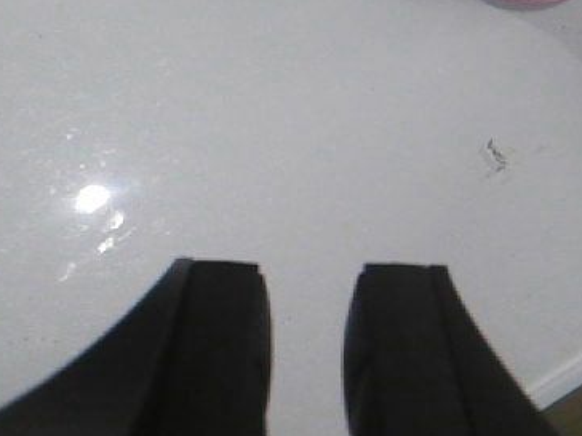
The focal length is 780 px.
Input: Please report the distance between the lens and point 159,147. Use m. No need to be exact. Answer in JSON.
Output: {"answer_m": 0.39}
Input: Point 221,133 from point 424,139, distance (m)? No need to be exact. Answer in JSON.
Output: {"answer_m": 0.10}
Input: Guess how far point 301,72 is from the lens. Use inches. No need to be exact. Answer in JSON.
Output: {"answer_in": 16}
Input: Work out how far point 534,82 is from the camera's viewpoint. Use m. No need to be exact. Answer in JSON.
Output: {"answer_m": 0.38}
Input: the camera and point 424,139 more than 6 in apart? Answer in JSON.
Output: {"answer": true}
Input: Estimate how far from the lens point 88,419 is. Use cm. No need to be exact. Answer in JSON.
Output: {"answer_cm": 8}
